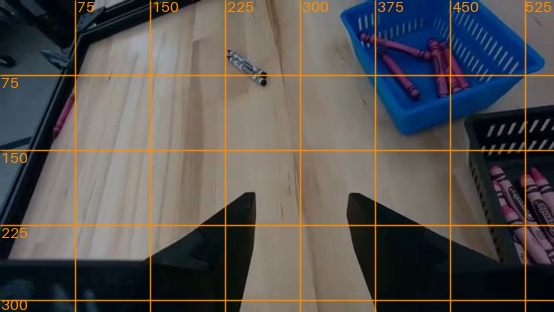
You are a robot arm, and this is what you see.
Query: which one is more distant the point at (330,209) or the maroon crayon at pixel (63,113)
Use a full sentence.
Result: Of the point at (330,209) and the maroon crayon at pixel (63,113), the one farther from the camera is the maroon crayon at pixel (63,113).
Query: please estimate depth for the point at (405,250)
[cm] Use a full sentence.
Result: From the viewpoint of this photo, the point at (405,250) is 6.8 cm away.
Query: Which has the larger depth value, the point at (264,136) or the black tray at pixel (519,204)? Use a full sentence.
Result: Of the point at (264,136) and the black tray at pixel (519,204), the one sitting further away is the point at (264,136).
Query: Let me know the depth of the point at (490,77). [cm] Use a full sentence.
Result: In this image, the depth of the point at (490,77) is roughly 26.0 cm.
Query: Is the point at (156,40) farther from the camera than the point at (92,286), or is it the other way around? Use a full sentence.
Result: Of the point at (156,40) and the point at (92,286), the one sitting further away is the point at (156,40).
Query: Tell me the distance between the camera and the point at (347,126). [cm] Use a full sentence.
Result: From where the picture was taken, the point at (347,126) is about 30.2 cm away.
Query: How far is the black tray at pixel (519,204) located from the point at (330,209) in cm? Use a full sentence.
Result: The distance from the black tray at pixel (519,204) to the point at (330,209) is 14.6 cm.
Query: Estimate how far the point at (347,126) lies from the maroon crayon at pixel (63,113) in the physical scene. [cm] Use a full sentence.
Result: The actual distance between the maroon crayon at pixel (63,113) and the point at (347,126) is close to 47.0 cm.
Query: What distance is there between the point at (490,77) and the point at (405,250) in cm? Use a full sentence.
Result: From the point at (490,77) to the point at (405,250) it is 27.3 cm.
